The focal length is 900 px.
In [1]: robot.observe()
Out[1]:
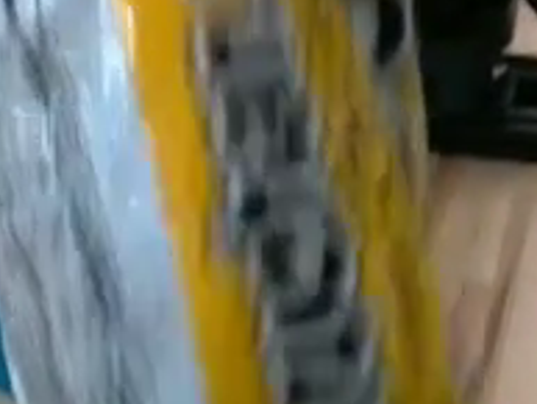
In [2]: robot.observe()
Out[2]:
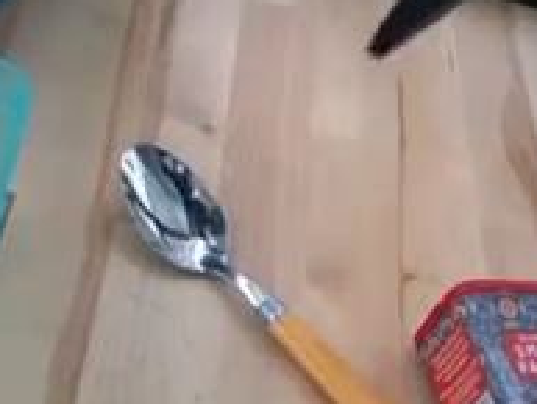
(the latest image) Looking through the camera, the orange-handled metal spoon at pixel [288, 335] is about 14.3 inches away.
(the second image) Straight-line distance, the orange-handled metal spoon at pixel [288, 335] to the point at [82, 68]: 7.0 inches.
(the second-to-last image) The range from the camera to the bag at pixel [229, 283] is 2.6 inches.
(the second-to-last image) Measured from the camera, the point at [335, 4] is 3.1 inches away.
